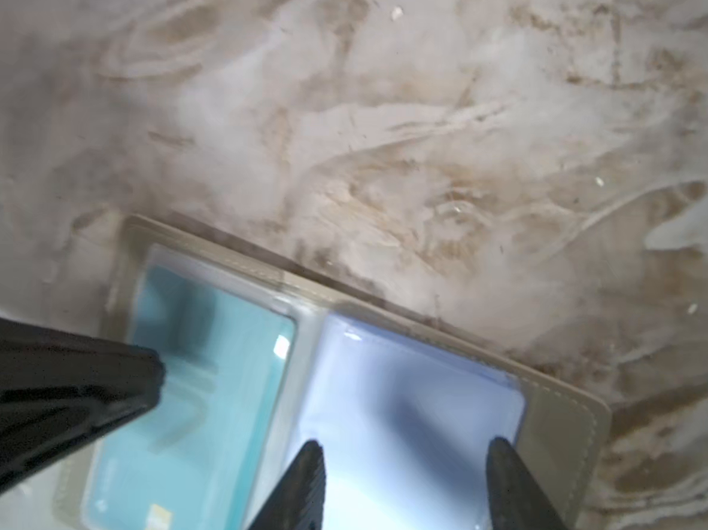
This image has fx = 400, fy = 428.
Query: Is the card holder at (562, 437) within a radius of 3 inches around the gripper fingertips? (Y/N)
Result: Y
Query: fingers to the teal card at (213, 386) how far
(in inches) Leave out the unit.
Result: 3
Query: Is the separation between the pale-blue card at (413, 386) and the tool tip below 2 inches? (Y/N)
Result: Y
